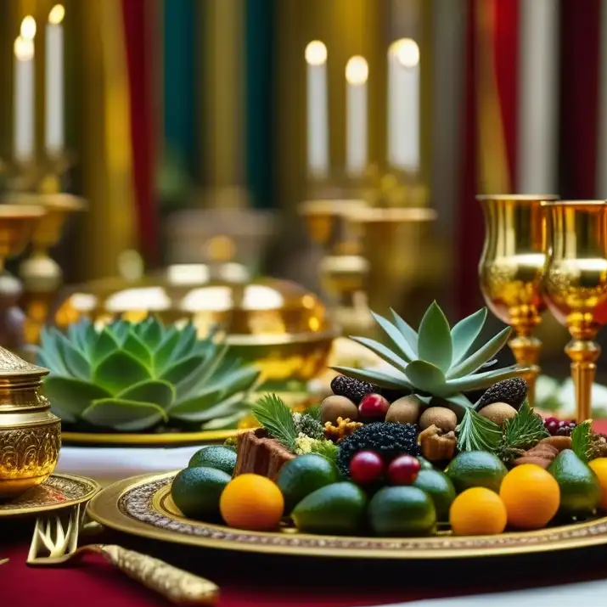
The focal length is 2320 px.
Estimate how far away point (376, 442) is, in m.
1.277
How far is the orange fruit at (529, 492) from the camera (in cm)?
124.7
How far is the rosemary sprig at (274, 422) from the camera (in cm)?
133.6
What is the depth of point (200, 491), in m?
1.276
